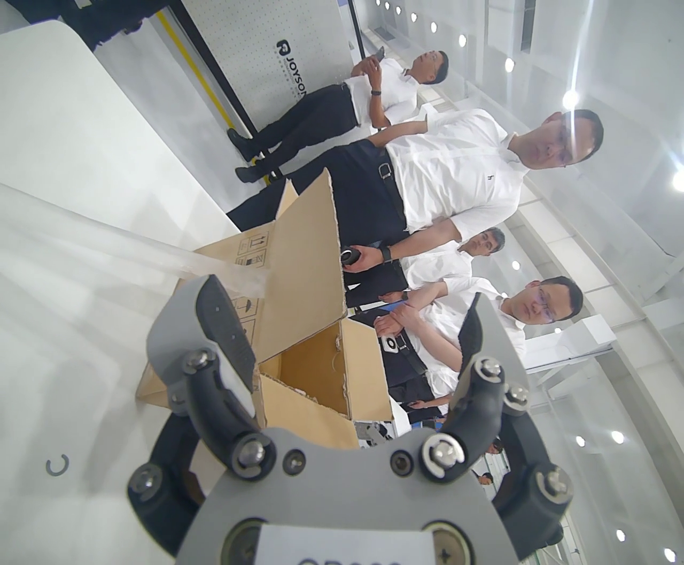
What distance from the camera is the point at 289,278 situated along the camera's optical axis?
0.280 meters

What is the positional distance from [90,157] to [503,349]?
1.521ft

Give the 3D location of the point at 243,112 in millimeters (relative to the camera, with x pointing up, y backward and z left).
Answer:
(1370, -1990, 830)

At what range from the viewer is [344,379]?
0.521 m

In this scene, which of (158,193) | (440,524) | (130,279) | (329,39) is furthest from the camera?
(329,39)

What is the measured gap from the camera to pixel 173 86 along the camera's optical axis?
1456 millimetres

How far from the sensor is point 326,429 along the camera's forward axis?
13.03 inches

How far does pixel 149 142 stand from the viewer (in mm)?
395

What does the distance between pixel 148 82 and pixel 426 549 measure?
1975 mm

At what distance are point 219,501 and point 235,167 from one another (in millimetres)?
2278

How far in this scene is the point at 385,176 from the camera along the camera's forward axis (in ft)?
3.059

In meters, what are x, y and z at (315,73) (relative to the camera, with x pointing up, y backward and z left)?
(1.574, -1.847, 0.234)

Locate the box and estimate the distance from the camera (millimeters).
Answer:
[311, 279], 248 millimeters

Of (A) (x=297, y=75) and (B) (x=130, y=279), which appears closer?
(B) (x=130, y=279)

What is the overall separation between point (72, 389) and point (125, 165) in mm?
299

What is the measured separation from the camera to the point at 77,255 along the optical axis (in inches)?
10.25

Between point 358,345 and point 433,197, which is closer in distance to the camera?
point 358,345

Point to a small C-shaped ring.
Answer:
(56, 465)

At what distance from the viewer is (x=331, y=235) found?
25.7 cm
